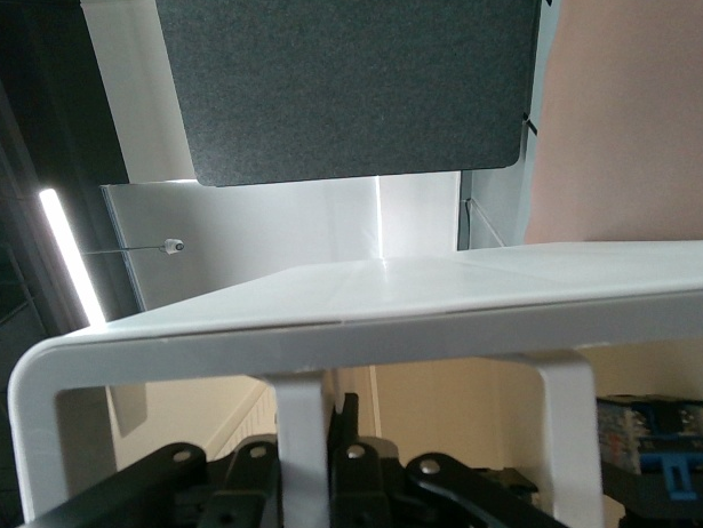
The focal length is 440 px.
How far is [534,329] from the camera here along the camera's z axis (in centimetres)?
10.1

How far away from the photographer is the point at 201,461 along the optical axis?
0.111 meters

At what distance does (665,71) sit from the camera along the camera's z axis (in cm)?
29.9

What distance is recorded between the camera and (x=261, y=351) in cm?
10.4

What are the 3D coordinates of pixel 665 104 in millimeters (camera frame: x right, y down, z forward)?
(217, -110, 301)

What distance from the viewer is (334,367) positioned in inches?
4.09

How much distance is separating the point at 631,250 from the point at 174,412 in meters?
0.240

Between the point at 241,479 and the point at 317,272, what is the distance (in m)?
0.224

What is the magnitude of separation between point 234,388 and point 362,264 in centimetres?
15.9

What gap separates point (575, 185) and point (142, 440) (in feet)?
1.429

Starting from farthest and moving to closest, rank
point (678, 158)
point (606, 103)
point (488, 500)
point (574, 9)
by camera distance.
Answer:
point (574, 9)
point (606, 103)
point (678, 158)
point (488, 500)

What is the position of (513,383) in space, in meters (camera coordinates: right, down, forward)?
(0.050, 0.037, 0.135)

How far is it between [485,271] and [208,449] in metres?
0.146

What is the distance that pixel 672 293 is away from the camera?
3.91 inches

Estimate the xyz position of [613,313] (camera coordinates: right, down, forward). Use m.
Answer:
(0.060, 0.011, 0.099)

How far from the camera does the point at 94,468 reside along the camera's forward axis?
11.8cm

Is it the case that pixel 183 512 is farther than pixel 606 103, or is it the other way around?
pixel 606 103

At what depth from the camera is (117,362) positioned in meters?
0.106

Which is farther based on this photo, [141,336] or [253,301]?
[253,301]

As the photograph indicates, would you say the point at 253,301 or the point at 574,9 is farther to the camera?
the point at 574,9

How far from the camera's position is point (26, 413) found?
0.107 metres

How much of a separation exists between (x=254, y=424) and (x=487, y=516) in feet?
0.622

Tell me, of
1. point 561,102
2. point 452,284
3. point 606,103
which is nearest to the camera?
point 452,284
